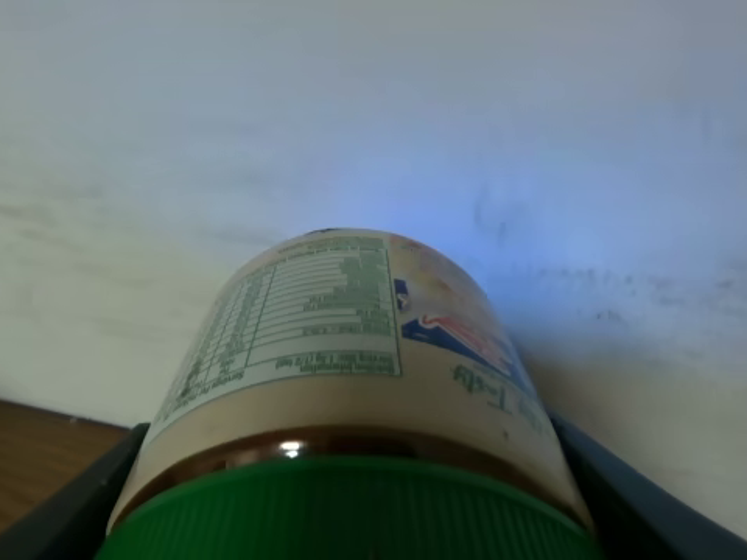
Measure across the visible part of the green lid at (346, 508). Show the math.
Actual span ≈ 4.9 cm
Edges: (140, 508), (551, 508)
Span in the image = 551 - 140 = 411 px
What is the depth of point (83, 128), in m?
0.160
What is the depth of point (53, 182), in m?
0.178
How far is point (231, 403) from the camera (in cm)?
6.7
